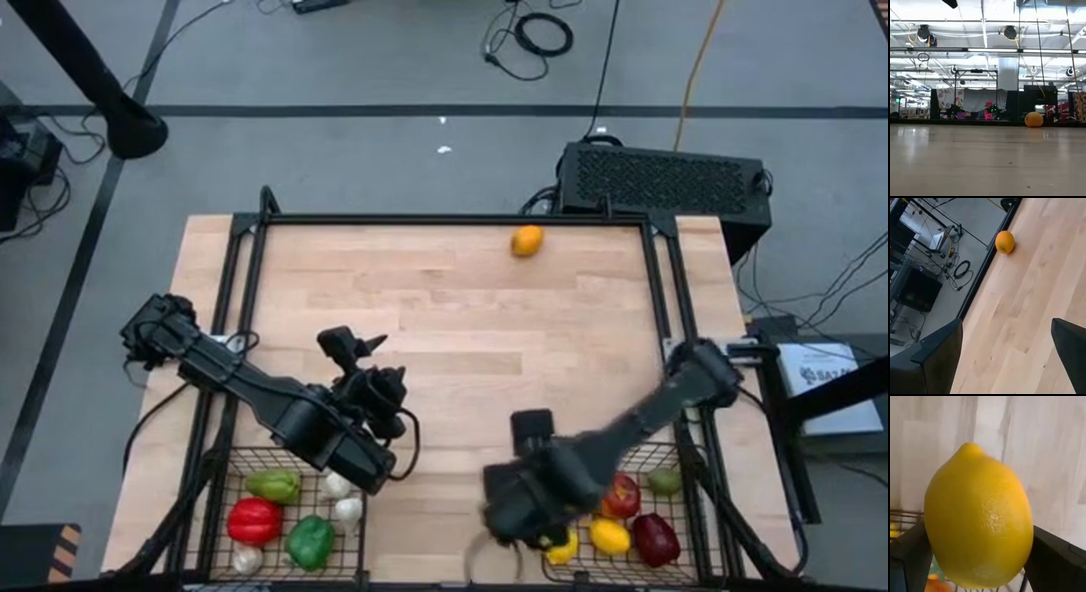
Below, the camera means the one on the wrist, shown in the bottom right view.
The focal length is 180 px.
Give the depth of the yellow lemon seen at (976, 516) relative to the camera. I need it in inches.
2.6 inches
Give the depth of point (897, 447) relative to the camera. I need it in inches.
8.6 inches
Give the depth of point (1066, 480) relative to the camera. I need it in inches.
11.9 inches
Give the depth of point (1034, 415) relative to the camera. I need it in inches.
10.1 inches
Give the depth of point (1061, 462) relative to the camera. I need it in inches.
11.5 inches
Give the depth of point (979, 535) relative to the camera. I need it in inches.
2.7 inches
